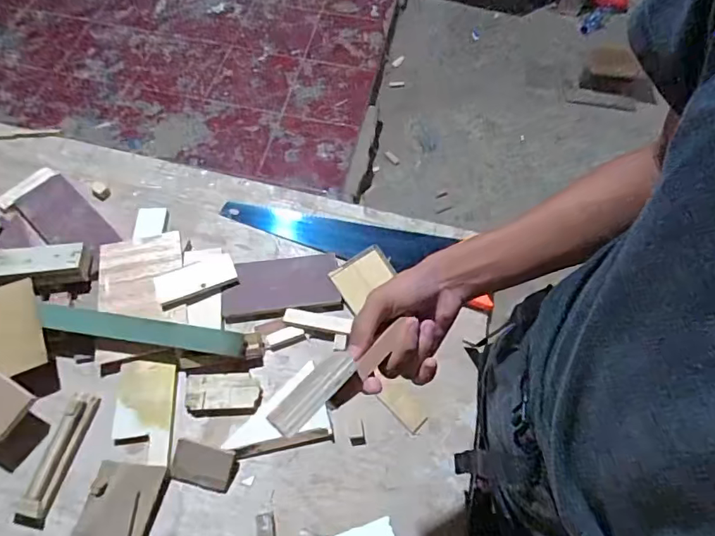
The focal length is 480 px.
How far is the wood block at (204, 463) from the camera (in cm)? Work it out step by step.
Edge pixels: (172, 457), (235, 475)
Actual span ≈ 8.9 cm
Span in pixels = √((235 − 172)² + (475 − 457)²) = 66 px
Depth = focal length × actual span ÷ span in pixels = 480 × 8.9 ÷ 66 = 64.7 cm
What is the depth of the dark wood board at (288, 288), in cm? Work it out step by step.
Edge pixels: (221, 305), (337, 291)
Actual span ≈ 19.5 cm
Span in pixels = √((337 − 221)² + (305 − 291)²) = 117 px
Depth = focal length × actual span ÷ span in pixels = 480 × 19.5 ÷ 117 = 80.0 cm
